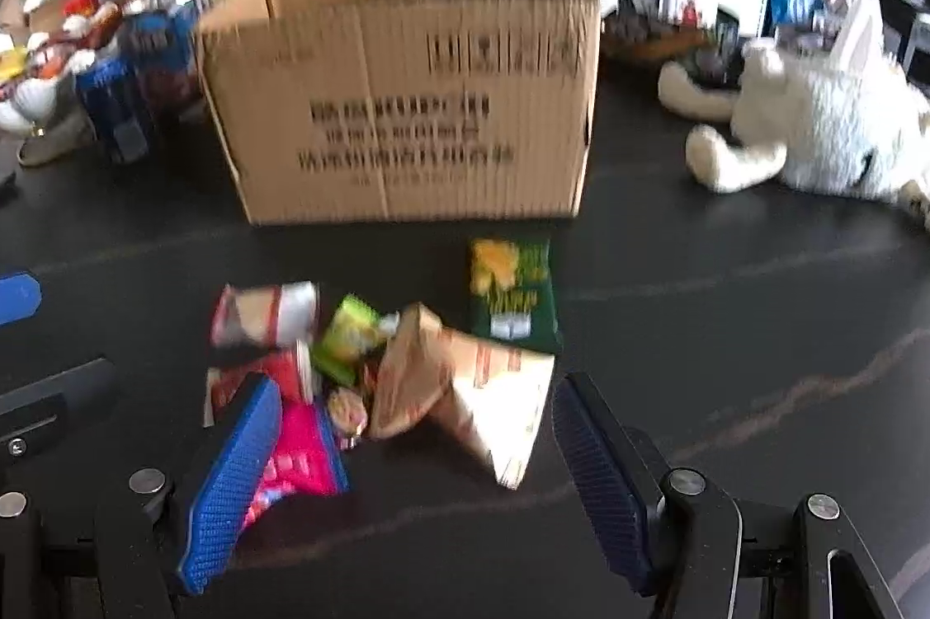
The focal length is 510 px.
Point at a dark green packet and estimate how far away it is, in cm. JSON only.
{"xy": [507, 274], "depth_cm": 28.9}
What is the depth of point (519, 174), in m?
0.314
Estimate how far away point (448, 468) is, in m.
0.218
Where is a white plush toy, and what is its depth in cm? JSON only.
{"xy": [837, 122], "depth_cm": 29.0}
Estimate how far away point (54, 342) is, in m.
0.284
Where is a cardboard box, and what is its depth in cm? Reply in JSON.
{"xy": [402, 89], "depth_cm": 27.7}
